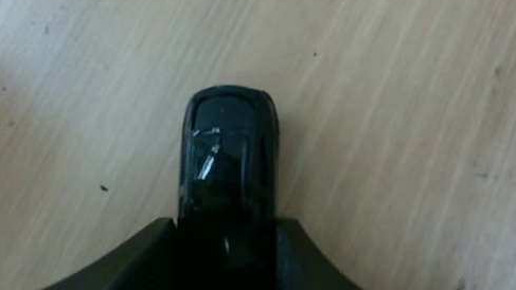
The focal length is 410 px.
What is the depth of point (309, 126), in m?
0.130
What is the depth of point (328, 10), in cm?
13.5
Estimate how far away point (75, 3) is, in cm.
14.7
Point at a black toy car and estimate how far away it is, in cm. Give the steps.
Position in the image: (231, 126)
Endpoints: (179, 206), (275, 209)
Apparent size = √((275 - 179)² + (209 - 206)²) = 96 px
Real size ≈ 2.6 cm
Depth = focal length × real size / apparent size = 410 × 2.6 / 96 = 11.1 cm
